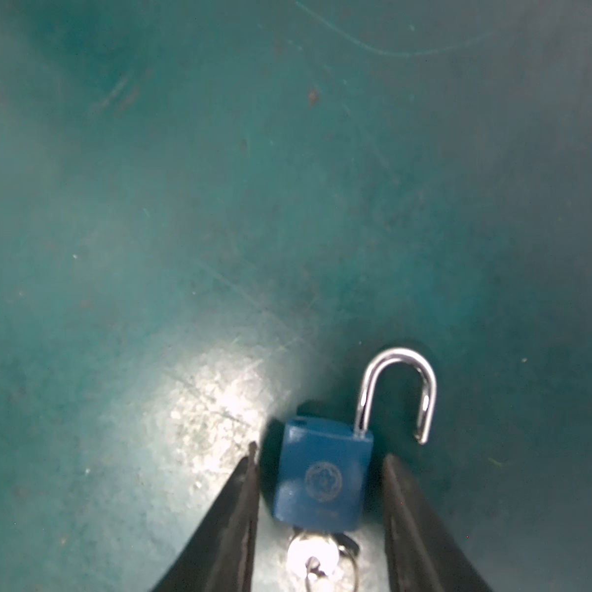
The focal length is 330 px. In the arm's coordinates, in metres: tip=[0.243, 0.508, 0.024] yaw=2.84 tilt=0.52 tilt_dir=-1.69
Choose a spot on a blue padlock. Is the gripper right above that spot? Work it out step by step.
Blue padlock: pixel (327, 449)
Spot straight below the gripper: (317, 475)
Gap right in the picture ~ 0.003 m
Gap up in the picture ~ 0.009 m
Picture right, in the arm's axes = (cos(yaw), sin(yaw)) = (cos(2.84), sin(2.84)) = (-0.955, 0.297)
Picture up, in the arm's axes = (-sin(yaw), cos(yaw)) = (-0.297, -0.955)
Move = gap right * picture right + gap up * picture up = 0.003 * (-0.955, 0.297) + 0.009 * (-0.297, -0.955) = (-0.006, -0.008) m
New position = tip + move = (0.243, 0.508) + (-0.006, -0.008) = (0.237, 0.500) m
Distance to move = sqrt((-0.006)**2 + (-0.008)**2) = 0.010 m
Lined up (within 0.02 m)? 0.010 < 0.02, so yes
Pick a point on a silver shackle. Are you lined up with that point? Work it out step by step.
Silver shackle: pixel (400, 354)
Spot straight below the gripper: (317, 475)
Gap right in the picture ~ 0.024 m
Gap up in the picture ~ 0.031 m
Picture right, in the arm's axes = (cos(yaw), sin(yaw)) = (cos(2.84), sin(2.84)) = (-0.955, 0.297)
Picture up, in the arm's axes = (-sin(yaw), cos(yaw)) = (-0.297, -0.955)
Move = gap right * picture right + gap up * picture up = 0.024 * (-0.955, 0.297) + 0.031 * (-0.297, -0.955) = (-0.032, -0.022) m
New position = tip + move = (0.243, 0.508) + (-0.032, -0.022) = (0.211, 0.486) m
Distance to move = sqrt((-0.032)**2 + (-0.022)**2) = 0.039 m
Lined up (within 0.02 m)? 0.039 >= 0.02, so no
